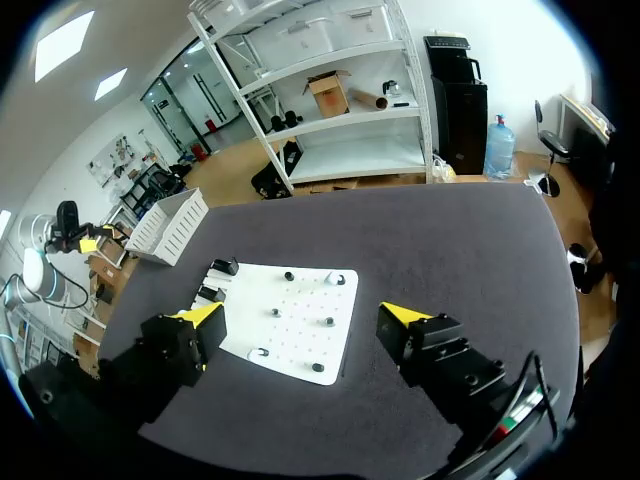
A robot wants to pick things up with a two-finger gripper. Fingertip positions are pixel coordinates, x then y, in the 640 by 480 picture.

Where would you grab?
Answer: [[317, 380], [320, 355]]

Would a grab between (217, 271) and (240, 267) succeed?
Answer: No

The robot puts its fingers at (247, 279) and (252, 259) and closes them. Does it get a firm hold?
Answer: No

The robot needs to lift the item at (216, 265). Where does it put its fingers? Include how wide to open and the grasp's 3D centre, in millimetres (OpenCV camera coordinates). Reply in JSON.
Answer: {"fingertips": [[220, 281], [228, 258]], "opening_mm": 53, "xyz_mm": [-160, 69, 380]}

